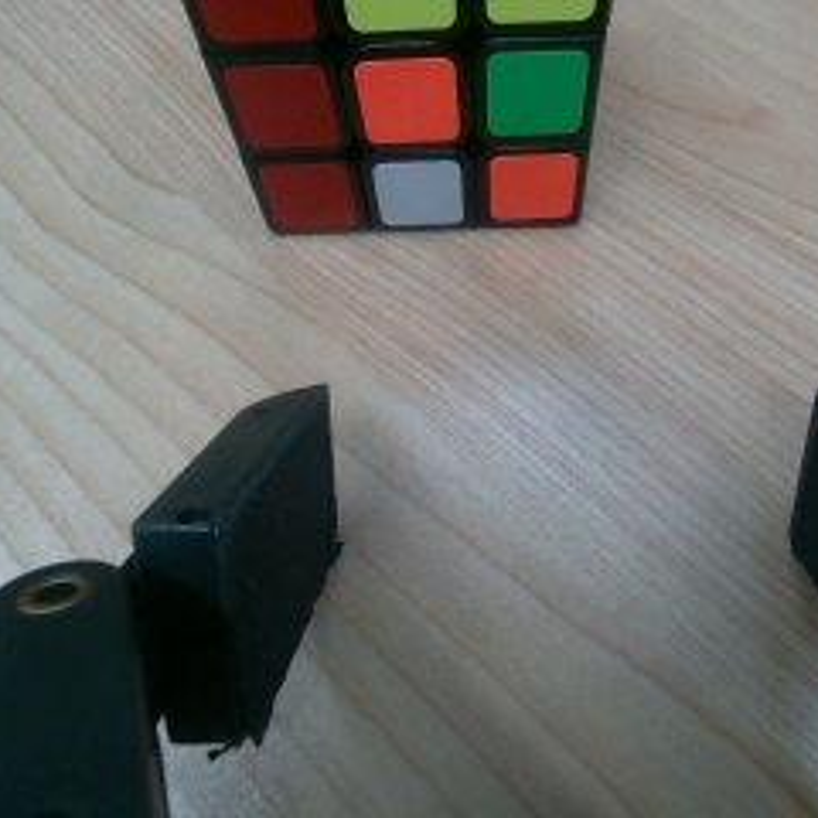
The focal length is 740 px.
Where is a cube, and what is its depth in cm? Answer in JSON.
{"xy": [410, 114], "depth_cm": 10.9}
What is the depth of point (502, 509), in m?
0.107
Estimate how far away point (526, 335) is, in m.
0.122
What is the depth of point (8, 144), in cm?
14.5
